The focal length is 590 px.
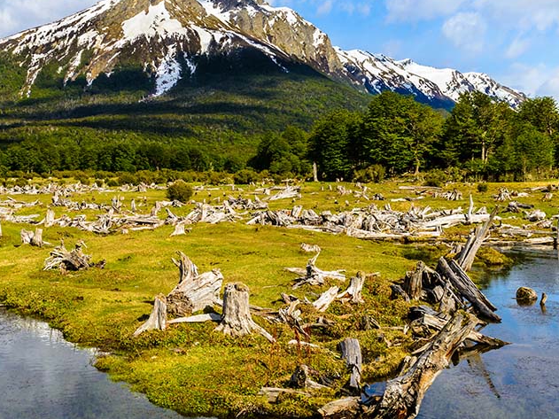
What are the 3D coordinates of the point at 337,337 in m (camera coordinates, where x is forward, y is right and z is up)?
(27.98, 2.62, -5.94)

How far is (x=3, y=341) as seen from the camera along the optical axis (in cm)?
2773

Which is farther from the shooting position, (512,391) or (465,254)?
(465,254)

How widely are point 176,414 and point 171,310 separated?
9.33 m

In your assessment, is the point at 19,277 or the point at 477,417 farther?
the point at 19,277

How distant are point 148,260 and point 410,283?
2062 cm

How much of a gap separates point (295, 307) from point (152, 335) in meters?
7.31

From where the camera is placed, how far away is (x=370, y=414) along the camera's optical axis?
19435mm

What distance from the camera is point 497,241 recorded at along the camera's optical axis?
67985 mm

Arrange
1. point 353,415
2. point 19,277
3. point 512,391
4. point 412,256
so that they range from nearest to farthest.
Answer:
1. point 353,415
2. point 512,391
3. point 19,277
4. point 412,256

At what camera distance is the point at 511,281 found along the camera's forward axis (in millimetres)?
44932

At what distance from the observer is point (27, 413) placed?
1993 cm

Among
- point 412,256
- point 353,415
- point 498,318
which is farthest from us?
point 412,256

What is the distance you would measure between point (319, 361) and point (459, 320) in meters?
5.99

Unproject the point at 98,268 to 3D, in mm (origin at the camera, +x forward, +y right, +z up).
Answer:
(42702, -13382, -4409)

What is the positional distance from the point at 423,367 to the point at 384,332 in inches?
352

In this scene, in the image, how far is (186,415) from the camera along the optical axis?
66.4ft

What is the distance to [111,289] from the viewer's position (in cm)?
3776

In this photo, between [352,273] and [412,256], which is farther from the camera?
[412,256]

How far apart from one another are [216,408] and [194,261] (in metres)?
24.6

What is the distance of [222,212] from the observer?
78.3 metres

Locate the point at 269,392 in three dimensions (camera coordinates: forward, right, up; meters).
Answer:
(21.21, -0.38, -6.53)

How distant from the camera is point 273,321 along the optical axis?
28829 millimetres
